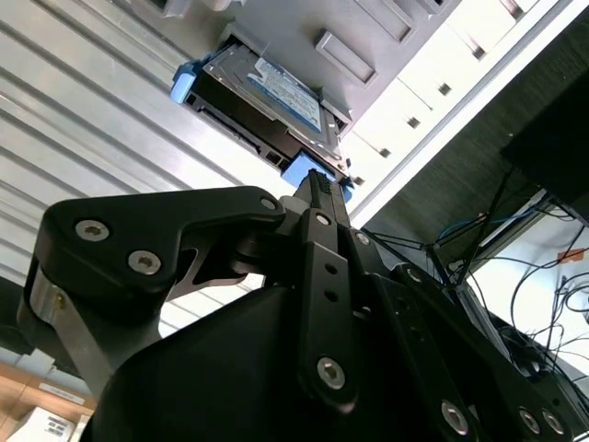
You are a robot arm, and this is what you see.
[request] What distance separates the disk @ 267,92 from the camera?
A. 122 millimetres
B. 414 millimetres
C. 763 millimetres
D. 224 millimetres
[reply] D
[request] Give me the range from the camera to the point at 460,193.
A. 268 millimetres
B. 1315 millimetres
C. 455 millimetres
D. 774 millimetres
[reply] B
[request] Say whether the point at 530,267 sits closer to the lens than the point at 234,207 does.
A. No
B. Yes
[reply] A
